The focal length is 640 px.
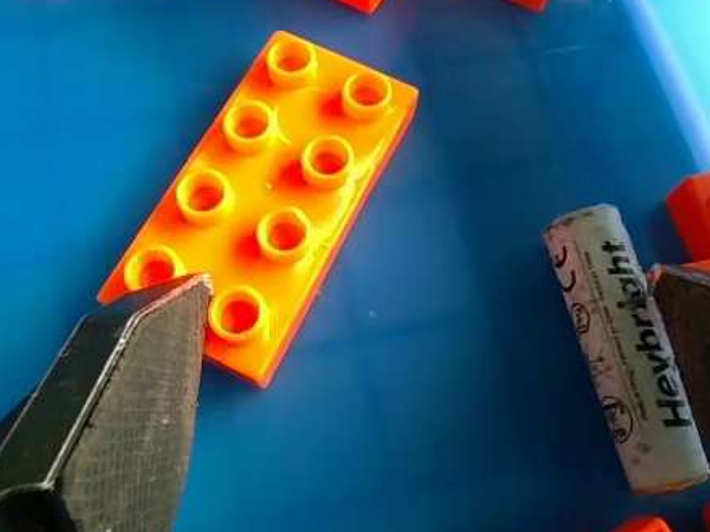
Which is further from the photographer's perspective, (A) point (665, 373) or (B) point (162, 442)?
(A) point (665, 373)

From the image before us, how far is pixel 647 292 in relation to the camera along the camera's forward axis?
0.11 m

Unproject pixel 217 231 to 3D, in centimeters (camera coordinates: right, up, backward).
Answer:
(-2.4, 0.6, -11.0)

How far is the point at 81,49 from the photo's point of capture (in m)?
0.14

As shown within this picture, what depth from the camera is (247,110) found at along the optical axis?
0.384 ft

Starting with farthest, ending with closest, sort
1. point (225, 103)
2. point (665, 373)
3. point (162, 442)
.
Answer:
point (225, 103) → point (665, 373) → point (162, 442)

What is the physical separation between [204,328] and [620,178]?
88 millimetres

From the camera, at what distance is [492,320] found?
0.12 meters

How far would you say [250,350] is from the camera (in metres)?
0.10

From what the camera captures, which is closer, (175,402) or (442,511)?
(175,402)

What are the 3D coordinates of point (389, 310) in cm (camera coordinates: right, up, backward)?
(0.6, -0.8, -11.7)

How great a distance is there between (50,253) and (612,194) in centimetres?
11.0

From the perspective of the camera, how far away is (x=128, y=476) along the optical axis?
68mm

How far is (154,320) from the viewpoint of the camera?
0.256 ft

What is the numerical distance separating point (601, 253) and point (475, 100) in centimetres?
4.5

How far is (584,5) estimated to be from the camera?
14.6 centimetres

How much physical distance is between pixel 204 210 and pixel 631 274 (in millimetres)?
75

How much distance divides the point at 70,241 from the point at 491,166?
83mm

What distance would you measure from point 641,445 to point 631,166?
5.9 centimetres

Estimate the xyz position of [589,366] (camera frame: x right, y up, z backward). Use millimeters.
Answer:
(41, -18, -111)

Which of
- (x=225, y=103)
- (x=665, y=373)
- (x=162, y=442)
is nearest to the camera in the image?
(x=162, y=442)

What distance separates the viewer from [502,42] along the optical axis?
0.463 ft

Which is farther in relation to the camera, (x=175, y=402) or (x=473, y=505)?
(x=473, y=505)
